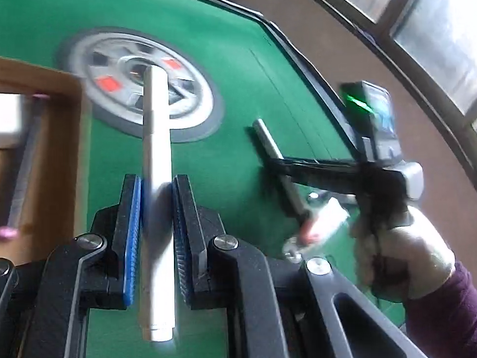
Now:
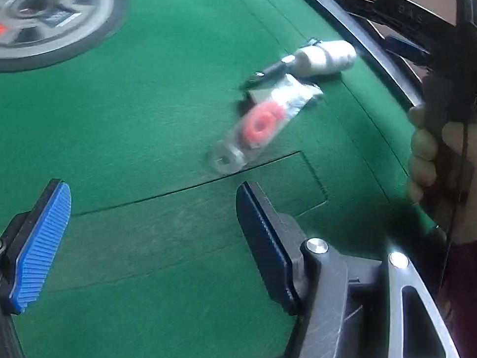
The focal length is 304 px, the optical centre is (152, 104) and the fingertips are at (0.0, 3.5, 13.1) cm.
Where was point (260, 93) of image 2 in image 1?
[314, 209]
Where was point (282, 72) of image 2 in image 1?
[328, 200]
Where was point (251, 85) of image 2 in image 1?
[308, 203]
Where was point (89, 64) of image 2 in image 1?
[197, 154]
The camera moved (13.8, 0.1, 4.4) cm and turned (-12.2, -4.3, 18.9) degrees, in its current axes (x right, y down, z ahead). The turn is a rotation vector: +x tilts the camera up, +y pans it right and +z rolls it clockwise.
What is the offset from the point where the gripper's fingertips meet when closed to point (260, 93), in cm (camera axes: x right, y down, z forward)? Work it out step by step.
Same point in image 1: (314, 209)
Lens distortion: too large to triangulate
Estimated depth ≈ 26.3 cm
Right of the camera ≈ 9.7 cm
Down from the camera ≈ -1.0 cm
From the fingertips = (right, down, depth) − fingertips = (9.7, -1.0, 26.3) − (0.0, 3.5, 13.1) = (9.7, -4.5, 13.2) cm
Between the fingers? no
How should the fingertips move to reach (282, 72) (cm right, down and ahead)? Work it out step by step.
Same point in image 1: (328, 200)
Lens distortion: too large to triangulate
Estimated depth ≈ 28.5 cm
Right of the camera ≈ 13.1 cm
Down from the camera ≈ -3.2 cm
From the fingertips = (right, down, depth) − fingertips = (13.1, -3.2, 28.5) − (0.0, 3.5, 13.1) = (13.1, -6.7, 15.4) cm
Between the fingers? no
